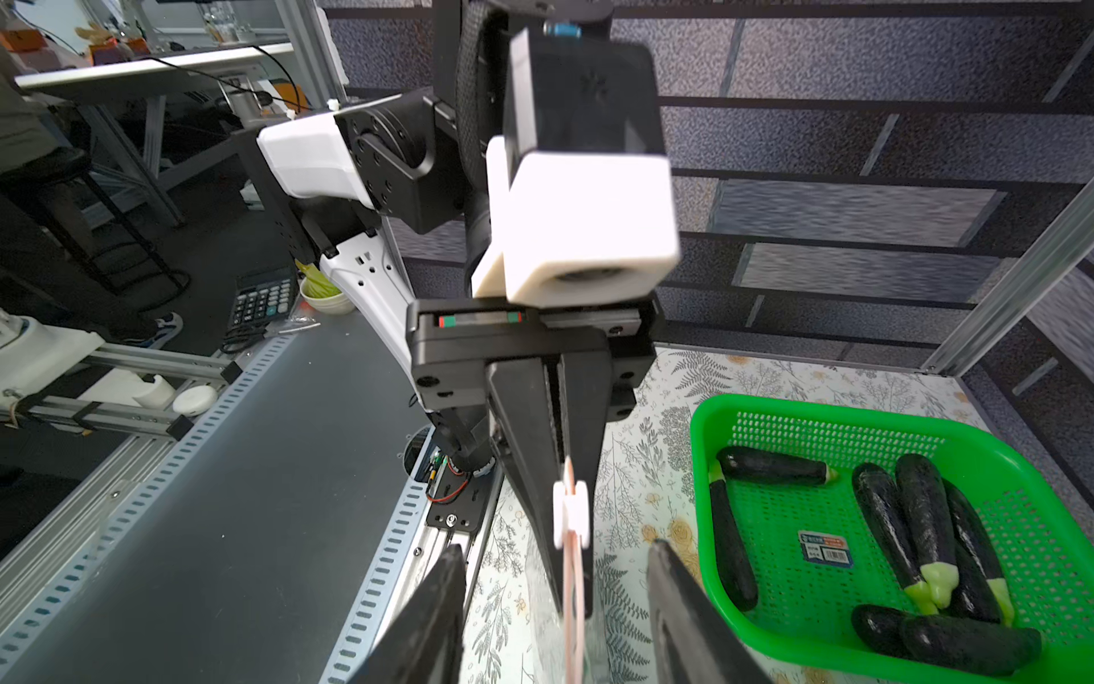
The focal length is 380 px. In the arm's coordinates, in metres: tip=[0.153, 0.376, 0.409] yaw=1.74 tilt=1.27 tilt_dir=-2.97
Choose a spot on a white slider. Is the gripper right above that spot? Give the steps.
White slider: pixel (569, 512)
Where the gripper would land: (554, 602)
Offset right in the image: about 0.005 m
Offset up in the image: about 0.022 m
Image right, in the arm's axes = (cos(yaw), sin(yaw)) = (cos(1.74), sin(1.74)) = (-0.168, 0.986)
Image up, in the arm's axes = (-sin(yaw), cos(yaw)) = (-0.986, -0.168)
Move = offset right * image right + offset up * image up = 0.005 * (-0.168, 0.986) + 0.022 * (-0.986, -0.168) = (-0.023, 0.001) m
New position = tip + move = (0.153, 0.376) + (-0.023, 0.001) = (0.130, 0.377) m
Length of the move = sqrt((-0.023)^2 + 0.001^2) = 0.023 m
Lined up (within 0.02 m)? 0.023 >= 0.02, so no
